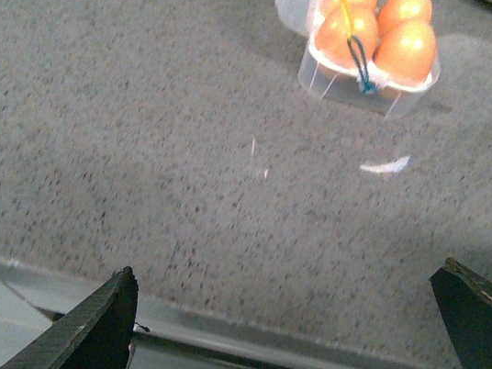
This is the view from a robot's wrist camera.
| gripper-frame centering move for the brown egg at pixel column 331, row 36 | right by 1.9 inches / up by 1.6 inches |
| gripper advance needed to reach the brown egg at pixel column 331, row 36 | 8.0 inches |
